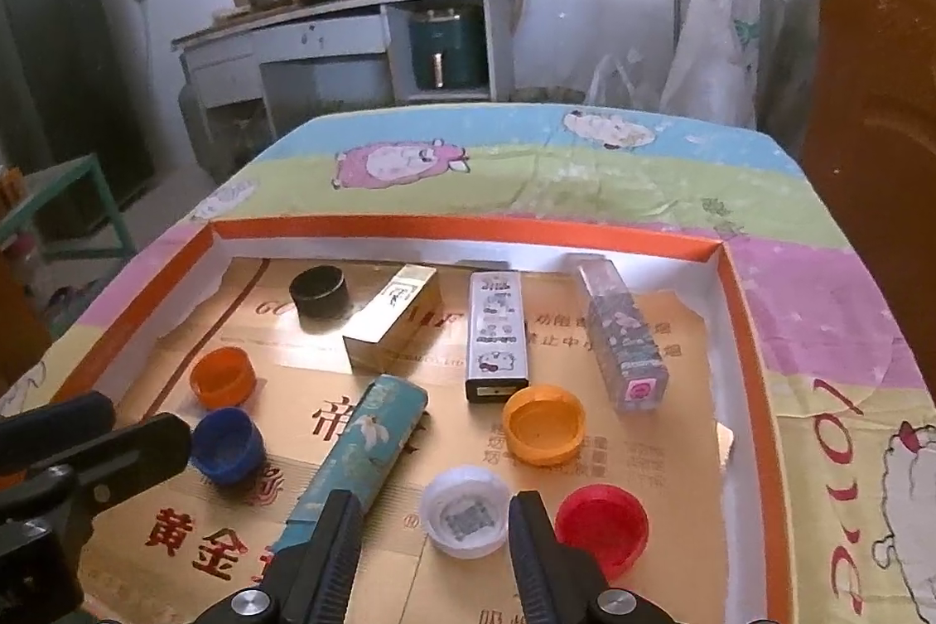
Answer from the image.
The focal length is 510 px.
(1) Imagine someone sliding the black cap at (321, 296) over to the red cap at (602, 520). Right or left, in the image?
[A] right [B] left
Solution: A
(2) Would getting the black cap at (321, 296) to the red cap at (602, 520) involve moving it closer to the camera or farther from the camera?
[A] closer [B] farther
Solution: A
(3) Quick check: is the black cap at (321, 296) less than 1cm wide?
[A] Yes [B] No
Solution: B
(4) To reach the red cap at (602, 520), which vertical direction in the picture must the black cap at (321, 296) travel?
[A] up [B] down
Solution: B
